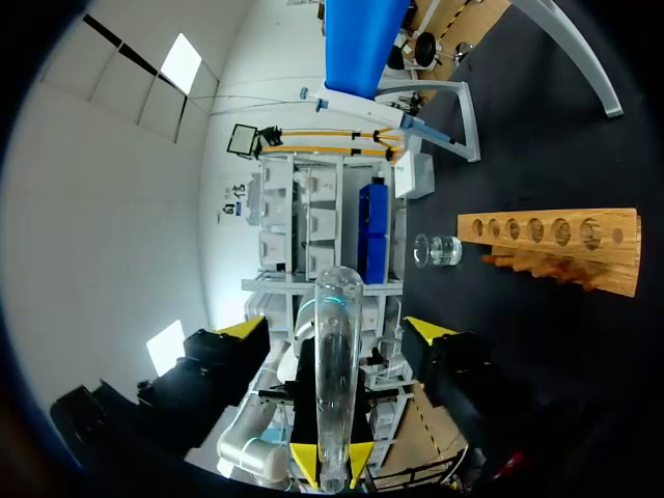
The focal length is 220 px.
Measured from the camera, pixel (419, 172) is 0.49 m away.
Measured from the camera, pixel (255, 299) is 2.02 m away.
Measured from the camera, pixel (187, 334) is 1.95 m away.
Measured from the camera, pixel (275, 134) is 1.76 m away.
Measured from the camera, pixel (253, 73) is 2.13 m away.
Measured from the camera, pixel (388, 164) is 1.79 m away.
